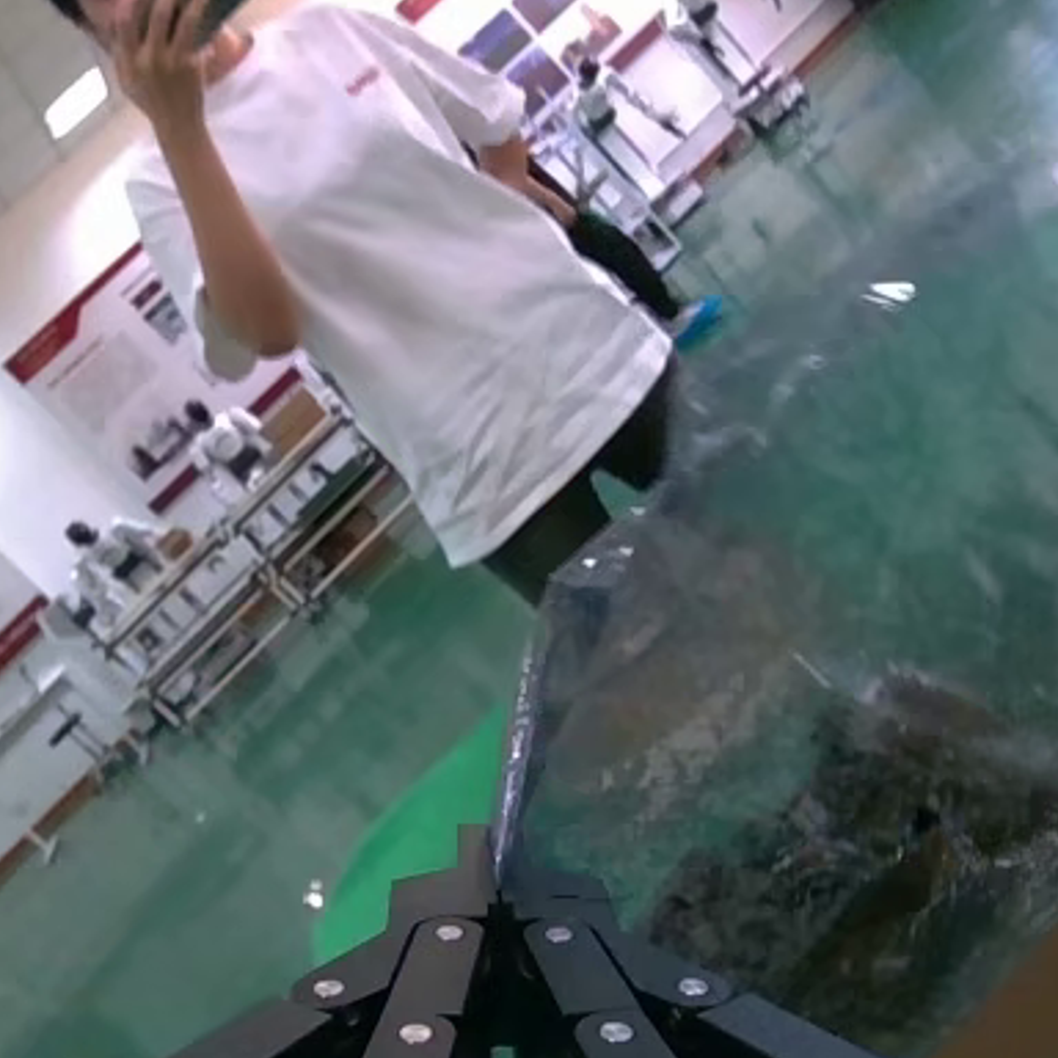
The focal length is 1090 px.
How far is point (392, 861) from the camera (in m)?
1.21
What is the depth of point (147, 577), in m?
7.59
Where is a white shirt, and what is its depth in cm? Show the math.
Position in the image: (486, 354)
Endpoints: (289, 16), (568, 481)
Apparent span = sqrt((568 - 289)^2 + (481 - 16)^2) = 542 px
Physical span: about 67.1 cm
Distance from the camera = focal length * physical span / apparent span = 1090 * 67.1 / 542 = 134.9 cm
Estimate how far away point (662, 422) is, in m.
1.38
